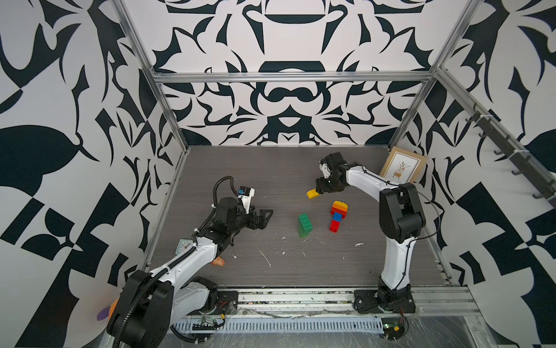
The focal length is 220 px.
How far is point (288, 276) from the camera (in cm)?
81.7
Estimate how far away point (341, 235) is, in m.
0.922
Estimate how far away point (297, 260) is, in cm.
84.8
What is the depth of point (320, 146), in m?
1.273
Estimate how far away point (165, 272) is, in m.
0.457
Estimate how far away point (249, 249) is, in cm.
88.4
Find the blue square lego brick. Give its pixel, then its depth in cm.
(336, 217), 96.3 cm
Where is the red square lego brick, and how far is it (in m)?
(334, 227), 0.906 m
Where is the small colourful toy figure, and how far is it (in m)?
(218, 261), 0.823 m
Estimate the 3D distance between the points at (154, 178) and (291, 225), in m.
0.653
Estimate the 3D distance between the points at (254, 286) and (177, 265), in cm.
39.9
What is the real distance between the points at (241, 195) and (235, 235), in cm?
14.8
